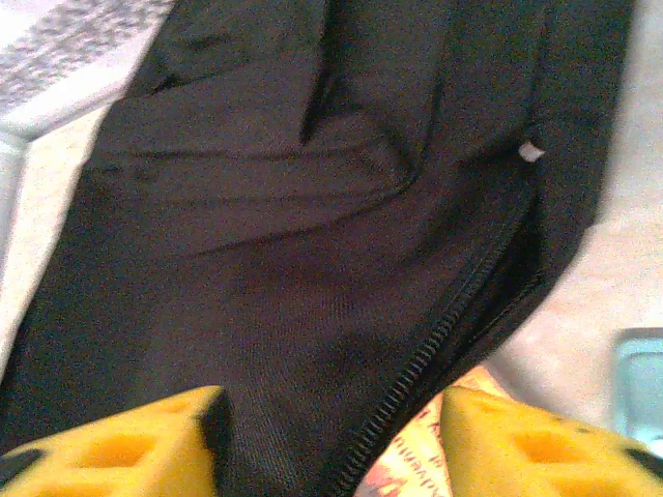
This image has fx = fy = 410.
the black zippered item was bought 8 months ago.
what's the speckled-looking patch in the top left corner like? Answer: mottled grey and white
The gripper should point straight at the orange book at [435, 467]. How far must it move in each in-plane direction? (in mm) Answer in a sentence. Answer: Correction is 58 millimetres to the right and 135 millimetres down.
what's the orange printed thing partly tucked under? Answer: the black fabric item
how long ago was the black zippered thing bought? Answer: 8 months ago
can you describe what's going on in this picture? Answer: a big piece of black fabric with a zipper, maybe a jacket or bag, fills most of the view, with the yellow tips of a gripper at the bottom. an orange printed item peeks out from beneath it, and part of a pale teal object shows at the right edge. the surface around them is light coloured and the image is a bit grainy.
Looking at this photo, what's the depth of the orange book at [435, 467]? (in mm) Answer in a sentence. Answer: The camera is 227 millimetres from the orange book at [435, 467].
